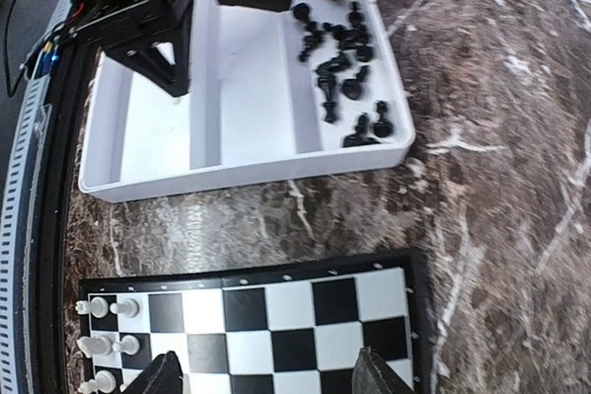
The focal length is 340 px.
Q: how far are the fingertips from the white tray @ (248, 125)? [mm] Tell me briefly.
219 millimeters away.
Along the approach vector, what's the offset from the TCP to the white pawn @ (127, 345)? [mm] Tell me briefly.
Looks like 100 millimeters.
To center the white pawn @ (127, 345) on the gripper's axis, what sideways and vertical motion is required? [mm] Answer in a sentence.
The gripper should go 109 millimeters to the left and 116 millimeters down.
